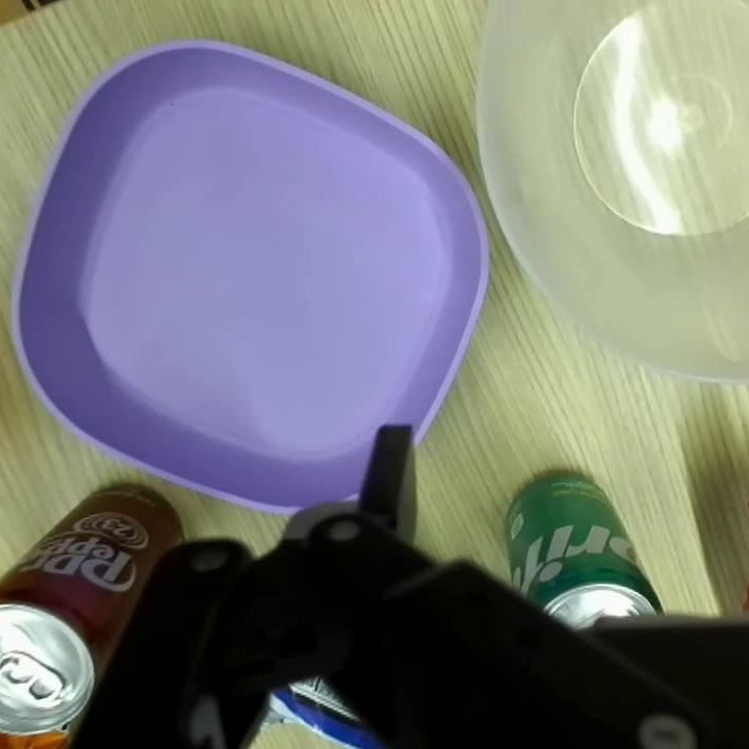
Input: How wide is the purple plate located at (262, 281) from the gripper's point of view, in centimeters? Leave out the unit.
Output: 18.7
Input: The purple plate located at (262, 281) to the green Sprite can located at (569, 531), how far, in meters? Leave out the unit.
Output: 0.175
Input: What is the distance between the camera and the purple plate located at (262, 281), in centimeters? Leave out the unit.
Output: 34.6
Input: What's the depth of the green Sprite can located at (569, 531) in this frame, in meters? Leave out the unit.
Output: 0.314
